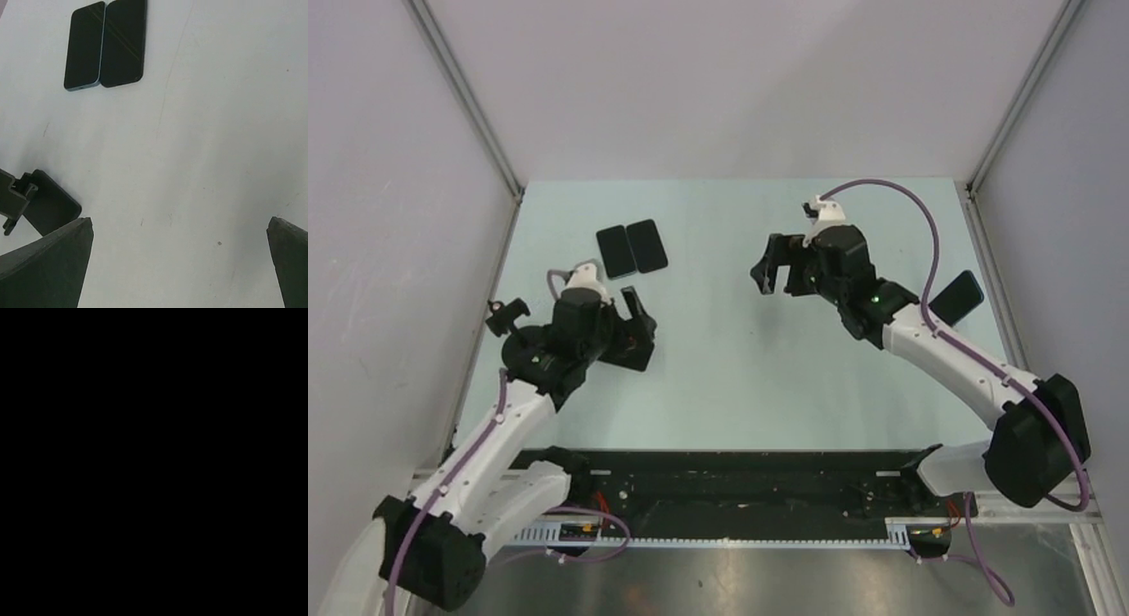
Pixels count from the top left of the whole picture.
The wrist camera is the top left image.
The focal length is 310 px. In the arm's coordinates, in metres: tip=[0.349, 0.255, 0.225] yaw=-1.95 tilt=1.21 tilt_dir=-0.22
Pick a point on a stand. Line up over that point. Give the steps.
Stand: at (7, 196)
Going straight down, the gripper lands at: (256, 254)
Offset right in the picture ≈ -0.313 m
Offset up in the picture ≈ 0.083 m
Picture right, in the arm's axes = (cos(yaw), sin(yaw)) = (cos(-1.95), sin(-1.95)) = (-0.370, -0.929)
Picture up, in the arm's axes = (-sin(yaw), cos(yaw)) = (0.929, -0.370)
Move = offset right × picture right + offset up × picture up = -0.313 × (-0.370, -0.929) + 0.083 × (0.929, -0.370) = (0.193, 0.260) m
Target = tip + move = (0.349, 0.255) + (0.193, 0.260) = (0.542, 0.515) m
Length of the move = √(0.193² + 0.260²) = 0.324 m
Already lined up (within 0.02 m)? 0.324 ≥ 0.02, so no
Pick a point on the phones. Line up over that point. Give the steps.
Phones: at (104, 43)
Going straight down, the gripper lands at: (256, 254)
Offset right in the picture ≈ -0.205 m
Offset up in the picture ≈ 0.330 m
Picture right, in the arm's axes = (cos(yaw), sin(yaw)) = (cos(-1.95), sin(-1.95)) = (-0.370, -0.929)
Picture up, in the arm's axes = (-sin(yaw), cos(yaw)) = (0.929, -0.370)
Move = offset right × picture right + offset up × picture up = -0.205 × (-0.370, -0.929) + 0.330 × (0.929, -0.370) = (0.382, 0.068) m
Target = tip + move = (0.349, 0.255) + (0.382, 0.068) = (0.731, 0.323) m
Length of the move = √(0.382² + 0.068²) = 0.388 m
Already lined up (within 0.02 m)? 0.388 ≥ 0.02, so no
